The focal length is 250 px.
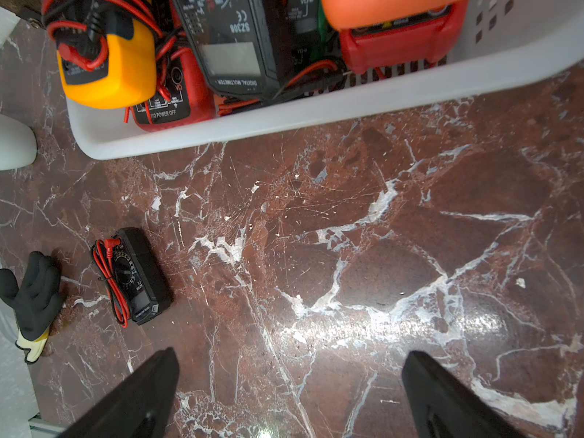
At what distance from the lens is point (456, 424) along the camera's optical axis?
0.222 feet

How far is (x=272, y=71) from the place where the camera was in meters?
0.148

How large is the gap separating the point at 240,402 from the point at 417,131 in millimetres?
350

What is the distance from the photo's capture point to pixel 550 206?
179mm

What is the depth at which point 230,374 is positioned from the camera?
0.315m

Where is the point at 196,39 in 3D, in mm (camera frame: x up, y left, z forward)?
(106, 61, 155)

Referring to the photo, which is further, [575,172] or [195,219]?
[195,219]

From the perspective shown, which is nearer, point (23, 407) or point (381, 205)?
point (381, 205)

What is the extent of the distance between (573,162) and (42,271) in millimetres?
711

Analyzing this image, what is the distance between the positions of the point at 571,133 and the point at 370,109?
0.160m

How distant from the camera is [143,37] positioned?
0.159 m

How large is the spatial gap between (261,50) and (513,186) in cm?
20.0

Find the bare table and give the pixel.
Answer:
[363,246]

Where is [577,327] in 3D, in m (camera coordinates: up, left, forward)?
(-0.073, -0.205, 0.180)

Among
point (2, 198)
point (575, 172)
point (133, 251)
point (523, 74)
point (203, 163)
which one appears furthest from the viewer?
point (2, 198)

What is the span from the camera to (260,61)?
0.144 metres

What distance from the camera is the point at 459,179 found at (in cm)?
19.9

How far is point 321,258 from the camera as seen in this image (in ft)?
0.822
